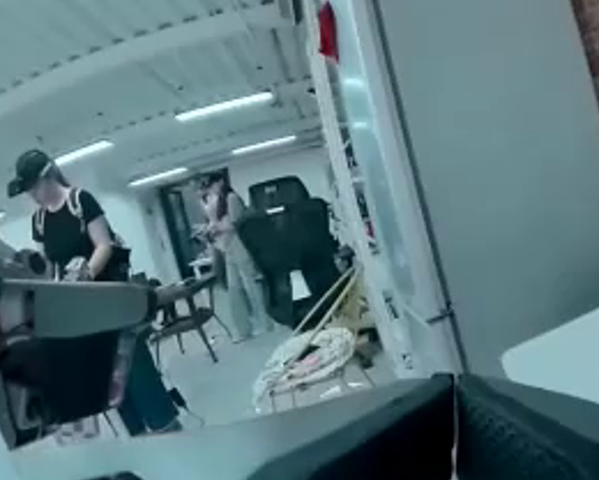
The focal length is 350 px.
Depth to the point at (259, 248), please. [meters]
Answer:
2.038
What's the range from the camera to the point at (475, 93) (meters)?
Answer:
0.584
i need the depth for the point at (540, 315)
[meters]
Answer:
0.614
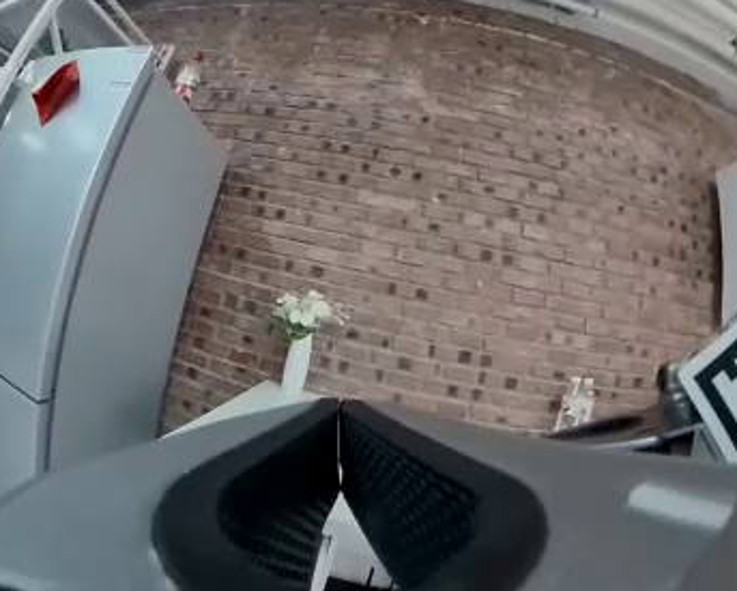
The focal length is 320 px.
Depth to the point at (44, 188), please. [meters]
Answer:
0.503
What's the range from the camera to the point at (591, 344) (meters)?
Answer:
1.097
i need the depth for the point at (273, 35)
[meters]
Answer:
1.163
